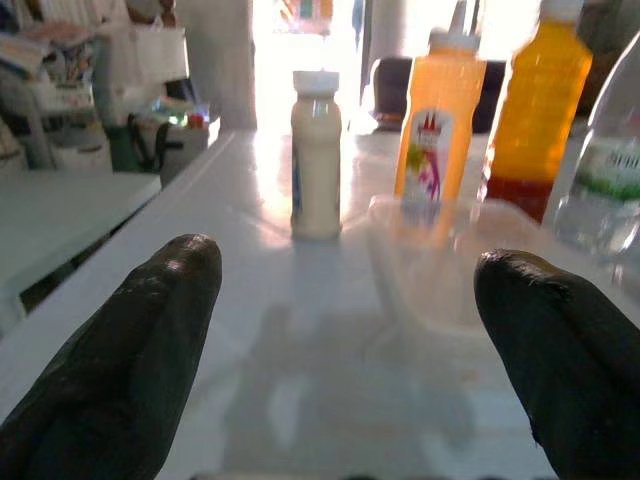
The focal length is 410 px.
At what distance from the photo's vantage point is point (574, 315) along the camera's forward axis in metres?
0.07

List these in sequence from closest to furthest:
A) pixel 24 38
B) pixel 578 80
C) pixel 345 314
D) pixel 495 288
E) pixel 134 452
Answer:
pixel 134 452, pixel 495 288, pixel 345 314, pixel 578 80, pixel 24 38

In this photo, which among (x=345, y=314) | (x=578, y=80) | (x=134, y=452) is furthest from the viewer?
(x=578, y=80)

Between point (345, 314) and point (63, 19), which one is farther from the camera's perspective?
point (63, 19)

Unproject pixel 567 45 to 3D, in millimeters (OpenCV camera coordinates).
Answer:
(191, -153, 313)

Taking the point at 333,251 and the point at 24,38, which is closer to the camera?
the point at 333,251

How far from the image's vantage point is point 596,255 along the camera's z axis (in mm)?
364

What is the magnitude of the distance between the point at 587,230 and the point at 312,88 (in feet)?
0.90

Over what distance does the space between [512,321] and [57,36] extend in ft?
4.87

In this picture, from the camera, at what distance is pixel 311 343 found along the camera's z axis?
240 mm

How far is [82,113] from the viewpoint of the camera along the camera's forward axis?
129.1cm

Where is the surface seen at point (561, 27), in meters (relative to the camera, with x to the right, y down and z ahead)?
(0.186, -0.167, 0.313)

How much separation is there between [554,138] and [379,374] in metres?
0.26

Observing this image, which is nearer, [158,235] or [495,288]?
[495,288]

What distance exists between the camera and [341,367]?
0.730 ft

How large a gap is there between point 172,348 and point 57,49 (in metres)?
1.43

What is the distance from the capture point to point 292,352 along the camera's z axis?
232 mm

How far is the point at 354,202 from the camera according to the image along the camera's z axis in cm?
46.1

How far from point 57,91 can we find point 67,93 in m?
0.03

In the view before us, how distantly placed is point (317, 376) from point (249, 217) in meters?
0.23

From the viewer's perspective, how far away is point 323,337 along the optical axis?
24.5cm

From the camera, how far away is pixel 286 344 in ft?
0.78

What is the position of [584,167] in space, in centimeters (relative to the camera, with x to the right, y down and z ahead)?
(23.3, -6.6, 35.8)
